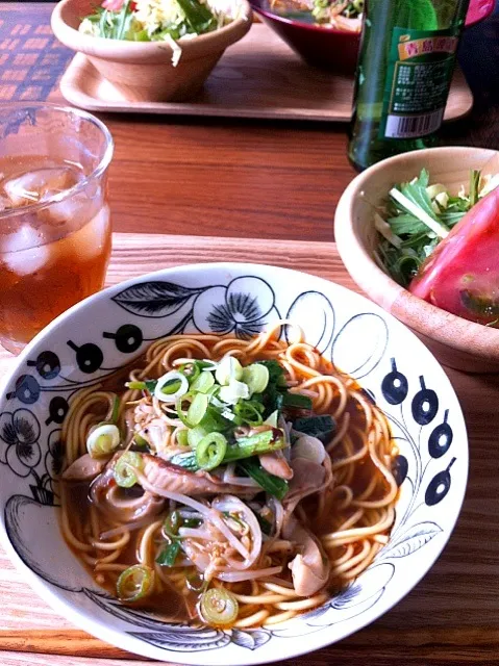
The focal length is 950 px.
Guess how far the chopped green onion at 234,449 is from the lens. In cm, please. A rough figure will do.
44
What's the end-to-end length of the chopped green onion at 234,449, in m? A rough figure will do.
0.05
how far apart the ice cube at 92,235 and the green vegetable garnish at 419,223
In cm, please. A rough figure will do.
20
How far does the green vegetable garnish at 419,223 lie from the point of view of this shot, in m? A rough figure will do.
0.57
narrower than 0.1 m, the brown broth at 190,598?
no
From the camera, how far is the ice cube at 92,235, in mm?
503
